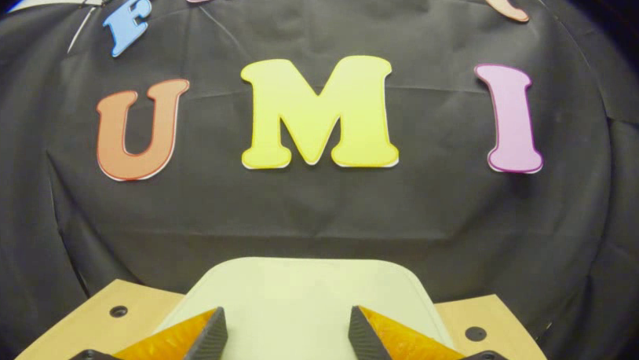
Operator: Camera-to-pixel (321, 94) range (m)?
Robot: about 0.541 m
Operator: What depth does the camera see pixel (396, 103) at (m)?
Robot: about 0.523 m
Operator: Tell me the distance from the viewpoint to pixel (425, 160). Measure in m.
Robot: about 0.520 m
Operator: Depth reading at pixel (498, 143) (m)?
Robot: about 0.463 m
